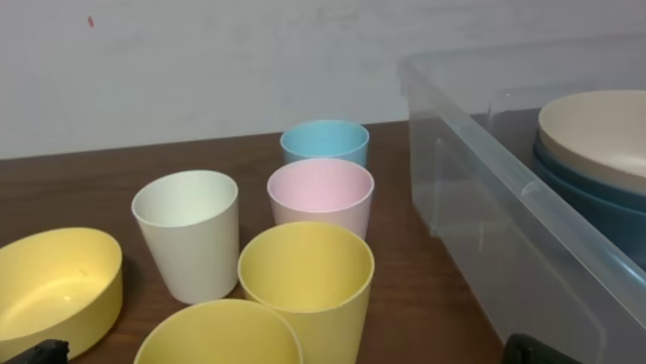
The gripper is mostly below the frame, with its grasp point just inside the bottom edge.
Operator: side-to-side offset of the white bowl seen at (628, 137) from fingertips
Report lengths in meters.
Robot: Right: 0.303m.
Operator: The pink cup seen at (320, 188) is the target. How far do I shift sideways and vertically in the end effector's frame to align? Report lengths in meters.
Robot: Right: 0.035m / down: 0.075m.
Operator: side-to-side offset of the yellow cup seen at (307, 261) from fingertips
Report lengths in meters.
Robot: Right: 0.021m.
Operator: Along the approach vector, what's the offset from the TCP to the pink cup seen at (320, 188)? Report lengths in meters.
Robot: Approx. 0.255m.
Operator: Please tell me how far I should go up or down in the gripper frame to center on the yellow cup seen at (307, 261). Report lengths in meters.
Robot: Down: 0.091m.
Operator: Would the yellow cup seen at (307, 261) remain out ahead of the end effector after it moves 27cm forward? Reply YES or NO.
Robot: NO.
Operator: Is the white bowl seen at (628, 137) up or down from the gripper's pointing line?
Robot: Down.
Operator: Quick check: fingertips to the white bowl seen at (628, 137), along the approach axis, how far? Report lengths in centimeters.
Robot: Approx. 29.7cm.
